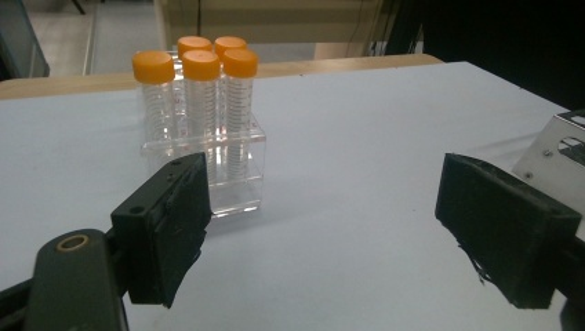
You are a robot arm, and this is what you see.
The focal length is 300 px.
Would shoving the orange-capped tube at (192, 43) rightward bring it closer to the middle of the picture?

Yes

Assuming x increases rightward, does the orange-capped tube at (192, 43) have a larger x-coordinate than the image's centre pixel?

No

